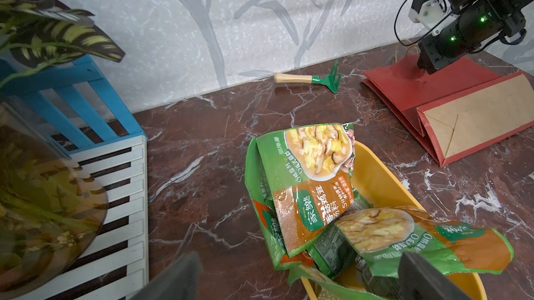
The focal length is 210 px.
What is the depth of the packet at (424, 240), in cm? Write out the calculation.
Real span ≈ 12.9 cm
Edges: (350, 244), (505, 237)
Span in pixels = √((505 − 350)² + (244 − 237)²) = 155 px
Depth = focal length × real span ÷ span in pixels = 210 × 12.9 ÷ 155 = 17.5 cm
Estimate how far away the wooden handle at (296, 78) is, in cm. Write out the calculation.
Real span ≈ 8.9 cm
Edges: (274, 78), (312, 78)
Span in pixels = 312 − 274 = 38 px
Depth = focal length × real span ÷ span in pixels = 210 × 8.9 ÷ 38 = 49.2 cm
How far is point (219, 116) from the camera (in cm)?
43.2
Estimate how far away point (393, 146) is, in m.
0.40
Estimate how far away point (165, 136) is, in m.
0.39
